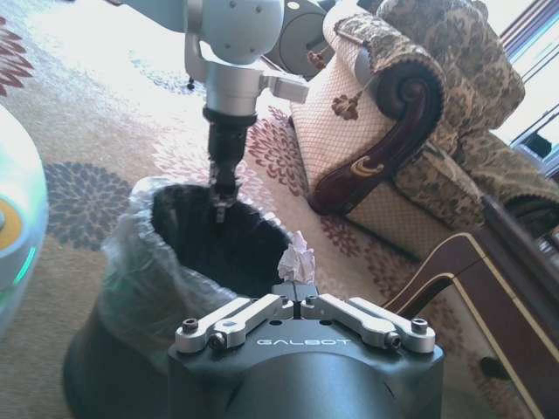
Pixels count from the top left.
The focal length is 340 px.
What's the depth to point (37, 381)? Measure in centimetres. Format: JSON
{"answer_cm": 46.6}
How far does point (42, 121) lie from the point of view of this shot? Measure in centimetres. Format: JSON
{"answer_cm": 79.3}
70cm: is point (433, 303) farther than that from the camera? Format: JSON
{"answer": true}
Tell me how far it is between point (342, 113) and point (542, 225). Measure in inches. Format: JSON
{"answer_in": 44.0}
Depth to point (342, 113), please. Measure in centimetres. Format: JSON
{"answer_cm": 111.2}
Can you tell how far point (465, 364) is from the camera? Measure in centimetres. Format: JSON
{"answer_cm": 129.5}
